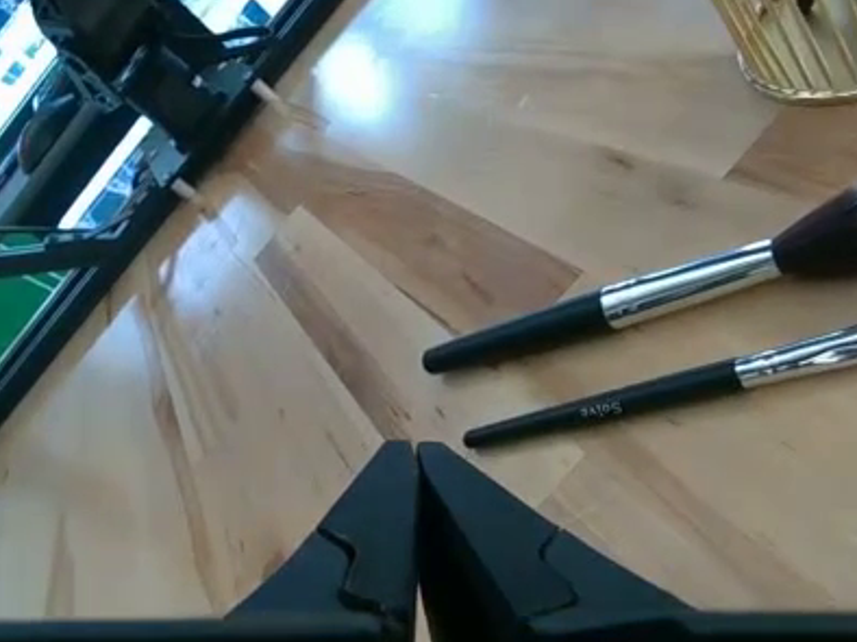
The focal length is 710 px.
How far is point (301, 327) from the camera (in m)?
0.34
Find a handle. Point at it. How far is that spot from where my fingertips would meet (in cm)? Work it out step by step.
Where the fingertips would meet: at (425, 467), depth ≈ 10.9 cm
Handle: at (703, 381), depth ≈ 17.3 cm
Ahead = object depth - fingertip depth = 17.3 - 10.9 = 6.4 cm
Right of the fingertips ≈ 7.5 cm
Down from the fingertips ≈ -1.0 cm
Straight-line distance = sqrt(ahead^2 + right^2 + down^2) = sqrt(6.4^2 + 7.5^2 + (-1.0)^2) = 9.9 cm
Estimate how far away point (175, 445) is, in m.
0.37
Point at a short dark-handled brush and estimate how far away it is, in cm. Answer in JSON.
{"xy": [853, 238], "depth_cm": 15.6}
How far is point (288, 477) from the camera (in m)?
0.28
